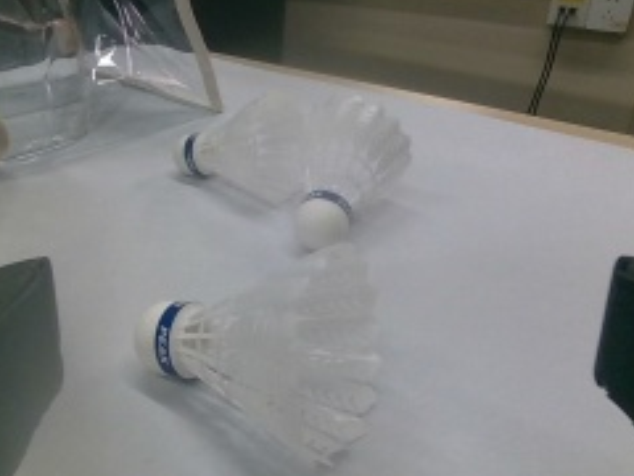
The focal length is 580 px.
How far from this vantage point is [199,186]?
341 mm

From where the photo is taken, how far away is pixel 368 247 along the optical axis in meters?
0.286

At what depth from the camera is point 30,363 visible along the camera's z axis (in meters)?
0.078

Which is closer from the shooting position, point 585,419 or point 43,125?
point 585,419

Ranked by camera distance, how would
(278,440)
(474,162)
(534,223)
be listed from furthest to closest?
1. (474,162)
2. (534,223)
3. (278,440)

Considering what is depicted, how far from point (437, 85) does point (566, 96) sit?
33.1 cm

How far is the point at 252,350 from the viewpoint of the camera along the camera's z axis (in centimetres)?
16.8

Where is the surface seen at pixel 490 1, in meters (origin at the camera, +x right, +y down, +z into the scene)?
(0.427, -0.588, 1.456)

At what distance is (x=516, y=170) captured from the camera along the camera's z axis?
1.251 ft

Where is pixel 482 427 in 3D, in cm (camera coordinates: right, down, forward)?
(5.2, 6.0, 18.7)

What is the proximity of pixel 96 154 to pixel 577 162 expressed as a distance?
0.324m

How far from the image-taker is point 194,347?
177mm

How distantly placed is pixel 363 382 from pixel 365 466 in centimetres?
3.1

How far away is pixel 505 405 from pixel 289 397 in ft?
0.250

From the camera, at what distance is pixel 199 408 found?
7.32 inches

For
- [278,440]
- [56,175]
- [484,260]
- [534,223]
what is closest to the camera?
[278,440]

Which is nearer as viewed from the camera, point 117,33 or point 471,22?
point 117,33

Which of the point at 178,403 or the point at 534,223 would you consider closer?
the point at 178,403

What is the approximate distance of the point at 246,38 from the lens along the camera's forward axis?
1.359 m

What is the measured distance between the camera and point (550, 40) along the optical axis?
1419 millimetres

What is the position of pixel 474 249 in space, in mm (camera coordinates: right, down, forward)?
(76, 6, 287)

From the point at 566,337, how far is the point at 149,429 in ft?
0.527

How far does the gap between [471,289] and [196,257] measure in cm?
12.6
